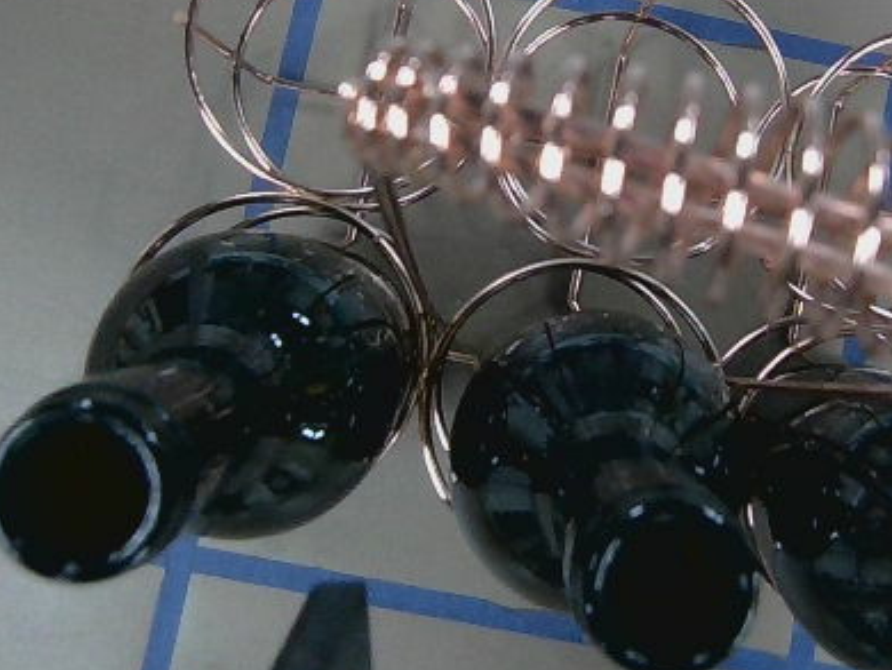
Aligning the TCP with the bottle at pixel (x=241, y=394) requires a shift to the left.
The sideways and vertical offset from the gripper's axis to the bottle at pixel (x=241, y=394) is 2.8 inches left and 1.0 inches up.
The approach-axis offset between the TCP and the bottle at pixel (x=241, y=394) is 1.2 inches.
